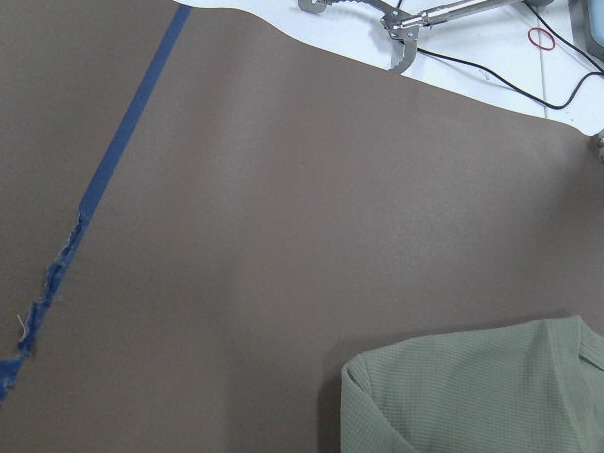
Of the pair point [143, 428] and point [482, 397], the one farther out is point [482, 397].
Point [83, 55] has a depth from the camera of 13.2 inches.
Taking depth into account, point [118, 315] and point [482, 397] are 8.7 inches apart.
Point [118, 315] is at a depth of 10.2 inches.
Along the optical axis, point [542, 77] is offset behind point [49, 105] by 11.7 inches.
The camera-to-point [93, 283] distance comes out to 10.4 inches.
